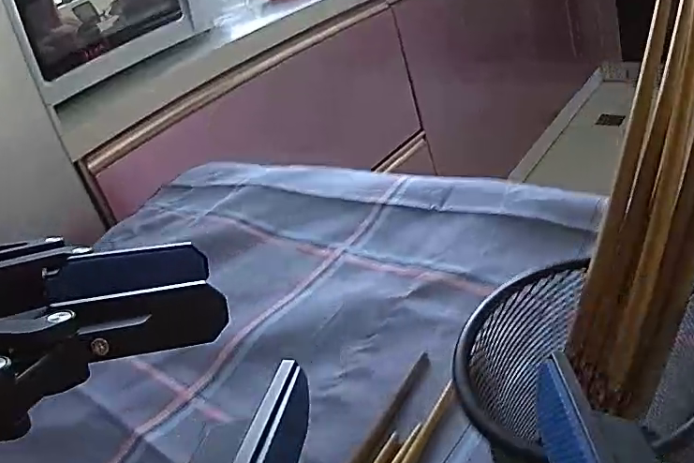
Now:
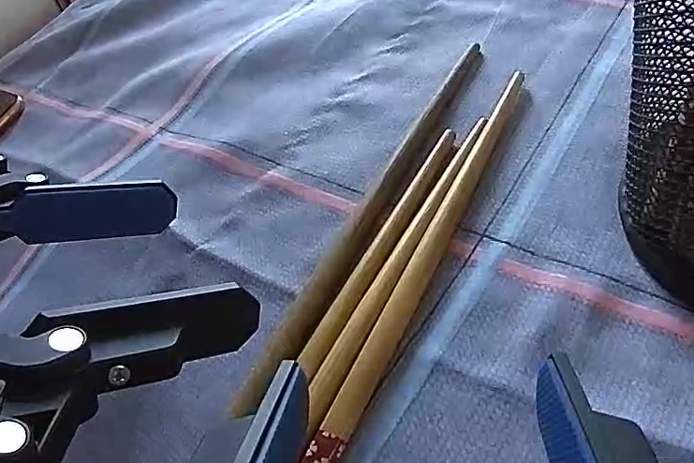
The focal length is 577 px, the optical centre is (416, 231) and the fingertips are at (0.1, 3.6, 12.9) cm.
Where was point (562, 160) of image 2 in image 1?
[469, 459]
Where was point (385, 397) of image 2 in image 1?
out of view
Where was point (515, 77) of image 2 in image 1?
[449, 385]
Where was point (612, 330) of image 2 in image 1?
out of view
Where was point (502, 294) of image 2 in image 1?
out of view
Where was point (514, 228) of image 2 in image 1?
out of view
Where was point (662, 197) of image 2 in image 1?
out of view
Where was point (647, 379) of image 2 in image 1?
out of view
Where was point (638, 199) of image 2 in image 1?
out of view
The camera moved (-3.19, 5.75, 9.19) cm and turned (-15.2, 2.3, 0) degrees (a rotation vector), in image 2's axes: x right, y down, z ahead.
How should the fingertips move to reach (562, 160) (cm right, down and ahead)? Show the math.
In image 1: (469, 459)
Lens distortion: too large to triangulate
Depth ≈ 17.6 cm
Right of the camera ≈ 4.6 cm
Down from the camera ≈ -2.2 cm
From the fingertips = (right, down, depth) - fingertips = (4.6, -2.2, 17.6) - (0.1, 3.6, 12.9) = (4.5, -5.8, 4.7) cm
If I closed now, would that point be between the fingertips? no
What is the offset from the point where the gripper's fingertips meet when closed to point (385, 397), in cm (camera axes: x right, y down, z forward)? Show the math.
In image 1: out of view, so can't triangulate
Depth ≈ 13.6 cm
Right of the camera = (x - centre x) · depth / focal length = (385 - 416) · 13.6 / 577 = -0.7 cm
Down from the camera = (y - centre y) · depth / focal length = (397 - 231) · 13.6 / 577 = 3.9 cm
From the fingertips = (right, down, depth) - fingertips = (-0.7, 3.9, 13.6) - (0.1, 3.6, 12.9) = (-0.8, 0.3, 0.7) cm
If I closed now, would that point be between the fingertips? maybe
